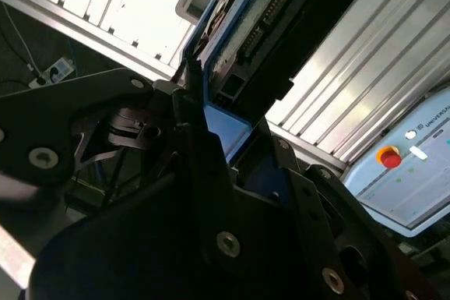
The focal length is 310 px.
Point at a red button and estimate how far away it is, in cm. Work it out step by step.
Pixel: (390, 159)
Edges: (383, 152), (397, 166)
Size in the image = √((397 - 383)² + (166 - 152)²) = 20 px
Physical size ≈ 3.1 cm
Distance from the camera = focal length · physical size / size in the image = 310 · 3.1 / 20 = 48.0 cm
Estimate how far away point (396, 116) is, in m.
0.521
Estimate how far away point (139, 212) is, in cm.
6.9
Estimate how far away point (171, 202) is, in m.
0.076
